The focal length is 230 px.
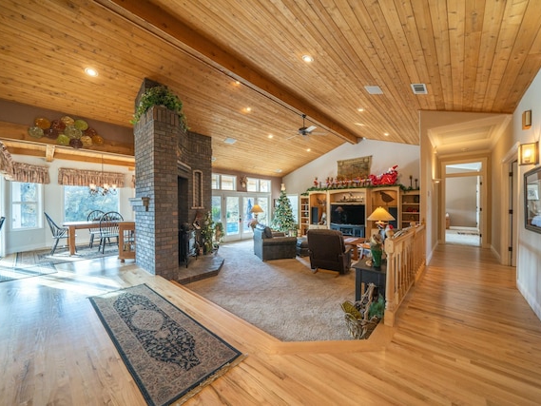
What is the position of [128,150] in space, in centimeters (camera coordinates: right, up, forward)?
(-330, 121, 533)

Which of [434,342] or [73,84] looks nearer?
[434,342]

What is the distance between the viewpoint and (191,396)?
1.47m

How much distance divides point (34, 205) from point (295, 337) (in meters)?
7.95

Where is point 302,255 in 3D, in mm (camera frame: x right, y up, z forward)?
(872, -1438, 6482)

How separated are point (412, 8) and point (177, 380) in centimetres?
347

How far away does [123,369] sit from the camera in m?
1.67

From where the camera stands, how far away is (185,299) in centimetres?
294

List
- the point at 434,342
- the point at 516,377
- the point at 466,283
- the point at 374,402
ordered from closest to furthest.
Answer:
the point at 374,402 → the point at 516,377 → the point at 434,342 → the point at 466,283

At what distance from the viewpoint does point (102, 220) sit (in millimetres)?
6044

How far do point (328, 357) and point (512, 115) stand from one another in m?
4.90

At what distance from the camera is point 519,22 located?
79.6 inches

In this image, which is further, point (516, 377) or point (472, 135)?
point (472, 135)

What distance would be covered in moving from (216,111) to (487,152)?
7364mm

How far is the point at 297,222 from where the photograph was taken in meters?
10.2

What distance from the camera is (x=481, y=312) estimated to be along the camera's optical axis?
279cm

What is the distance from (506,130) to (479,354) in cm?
454

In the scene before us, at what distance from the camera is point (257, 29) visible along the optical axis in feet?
9.30

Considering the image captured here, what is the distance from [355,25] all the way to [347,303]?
2.96m

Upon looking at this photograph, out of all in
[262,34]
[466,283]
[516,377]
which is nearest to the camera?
[516,377]

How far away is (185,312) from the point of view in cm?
257

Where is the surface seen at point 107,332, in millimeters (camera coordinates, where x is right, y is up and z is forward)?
(-1514, -1200, 2127)

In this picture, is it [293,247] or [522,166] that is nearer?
[522,166]
